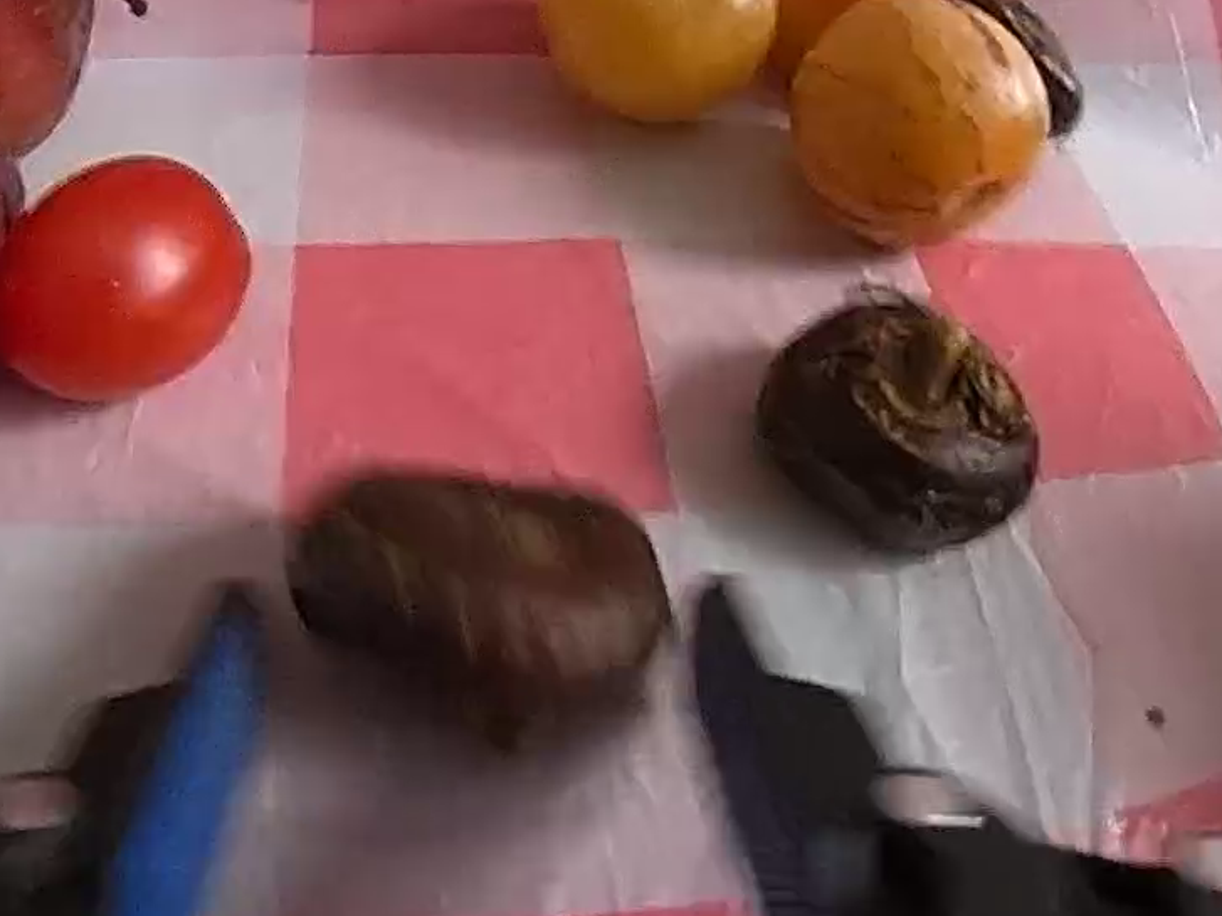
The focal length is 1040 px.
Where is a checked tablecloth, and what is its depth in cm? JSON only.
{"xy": [469, 353], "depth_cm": 16.4}
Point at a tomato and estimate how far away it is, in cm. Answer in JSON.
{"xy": [120, 278], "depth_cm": 13.7}
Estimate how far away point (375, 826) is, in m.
0.116
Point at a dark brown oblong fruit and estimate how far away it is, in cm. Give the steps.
Position in the image: (486, 597)
Endpoints: (300, 514), (647, 665)
Size in the image = sqrt((647 - 300)**2 + (665 - 514)**2) = 378 px
Real size ~ 4.2 cm
Distance = focal length * real size / size in the image = 1040 * 4.2 / 378 = 11.6 cm
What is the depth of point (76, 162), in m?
0.188
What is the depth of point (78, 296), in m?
0.136
